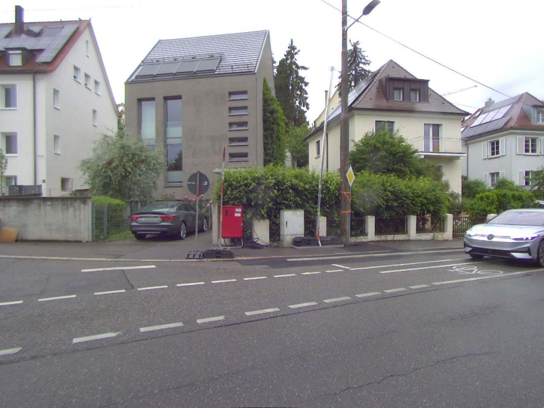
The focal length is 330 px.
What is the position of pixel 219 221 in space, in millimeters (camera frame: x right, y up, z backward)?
(-1433, -447, -9037)

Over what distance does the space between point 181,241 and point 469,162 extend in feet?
115

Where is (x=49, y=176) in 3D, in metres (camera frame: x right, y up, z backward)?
(-14.82, 1.77, -21.98)

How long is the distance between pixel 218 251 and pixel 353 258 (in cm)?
375

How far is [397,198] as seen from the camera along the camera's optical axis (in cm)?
1423

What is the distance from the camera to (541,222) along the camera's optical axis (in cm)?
974

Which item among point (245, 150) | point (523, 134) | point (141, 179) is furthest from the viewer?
point (523, 134)

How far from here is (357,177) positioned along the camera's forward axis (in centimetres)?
1372

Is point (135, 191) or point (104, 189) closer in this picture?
point (104, 189)

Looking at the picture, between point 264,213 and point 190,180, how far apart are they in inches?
138

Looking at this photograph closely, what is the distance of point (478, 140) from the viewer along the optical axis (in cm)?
3484

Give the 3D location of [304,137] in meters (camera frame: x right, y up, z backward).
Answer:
(3.24, 6.38, -33.50)

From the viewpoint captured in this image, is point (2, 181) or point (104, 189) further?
point (2, 181)

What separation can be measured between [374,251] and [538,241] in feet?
13.7

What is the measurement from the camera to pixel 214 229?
11.2m

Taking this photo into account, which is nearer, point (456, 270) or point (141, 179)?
point (456, 270)

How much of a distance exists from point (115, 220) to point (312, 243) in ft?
31.2

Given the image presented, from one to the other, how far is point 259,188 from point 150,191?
6564 mm

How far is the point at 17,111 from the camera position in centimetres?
2153

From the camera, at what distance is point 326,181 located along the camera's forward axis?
12722mm

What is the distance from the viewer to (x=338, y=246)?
36.7 ft

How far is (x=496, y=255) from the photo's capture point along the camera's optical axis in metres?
9.80

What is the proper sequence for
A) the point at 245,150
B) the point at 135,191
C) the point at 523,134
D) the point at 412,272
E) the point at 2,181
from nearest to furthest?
the point at 412,272
the point at 135,191
the point at 245,150
the point at 2,181
the point at 523,134
